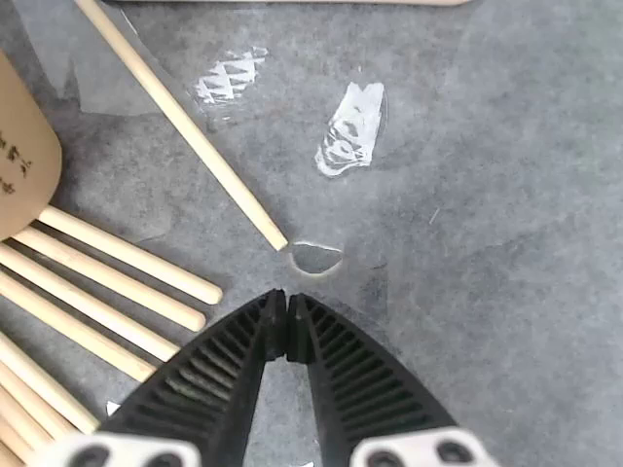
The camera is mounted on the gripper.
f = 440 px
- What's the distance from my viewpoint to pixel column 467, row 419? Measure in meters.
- Approximately 0.130 meters.
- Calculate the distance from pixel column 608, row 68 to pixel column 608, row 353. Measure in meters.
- Approximately 0.089 meters.
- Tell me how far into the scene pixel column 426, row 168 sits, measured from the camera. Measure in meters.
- Approximately 0.139 meters.
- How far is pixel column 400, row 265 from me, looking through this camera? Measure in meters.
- Approximately 0.136 meters.
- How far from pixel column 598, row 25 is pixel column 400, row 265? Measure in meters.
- Approximately 0.101 meters.
